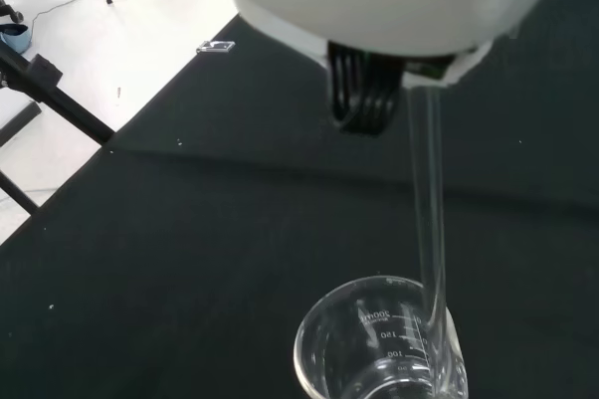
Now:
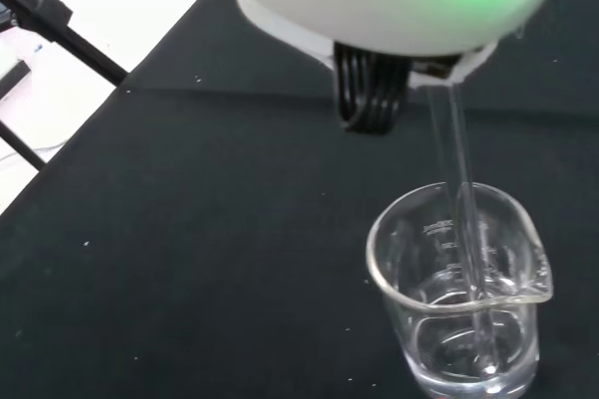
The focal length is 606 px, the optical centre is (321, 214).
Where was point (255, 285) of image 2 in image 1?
[208, 358]
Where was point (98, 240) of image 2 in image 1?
[62, 302]
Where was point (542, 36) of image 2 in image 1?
[508, 118]
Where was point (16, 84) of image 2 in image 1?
[27, 123]
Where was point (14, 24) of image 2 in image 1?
[4, 84]
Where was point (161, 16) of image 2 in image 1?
[171, 64]
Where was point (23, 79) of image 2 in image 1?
[34, 119]
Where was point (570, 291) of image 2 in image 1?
[512, 383]
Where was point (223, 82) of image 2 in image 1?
[202, 146]
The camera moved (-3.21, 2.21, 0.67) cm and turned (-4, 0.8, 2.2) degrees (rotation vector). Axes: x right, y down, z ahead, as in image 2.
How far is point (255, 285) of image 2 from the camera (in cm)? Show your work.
Match in image 1: (208, 358)
Lens distortion: small
With the camera's turn undone = (208, 358) rotated by (4, -0.8, -2.2) degrees = (206, 319)
Disparity in x = 206 - 255 = -49 px
Pixels from centre = 206 - 321 = -115 px
Depth = (focal length · move right - pixels from centre · move ahead) / disparity = (606 · (-3.21) - (-115) · 0.67) / (-49) = (-1945.26 - (-77.05)) / (-49) = -1868.21 / (-49) = 38.1 cm
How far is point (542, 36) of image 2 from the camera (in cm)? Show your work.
Match in image 1: (508, 118)
Lens distortion: small
With the camera's turn undone = (508, 118) rotated by (4, -0.8, -2.2) degrees = (497, 68)
Disparity in x = 497 - 542 = -45 px
Pixels from centre = 497 - 321 = 176 px
Depth = (focal length · move right - pixels from centre · move ahead) / disparity = (606 · (-3.21) - 176 · 0.67) / (-45) = (-1945.26 - 117.92) / (-45) = -2063.18 / (-45) = 45.8 cm
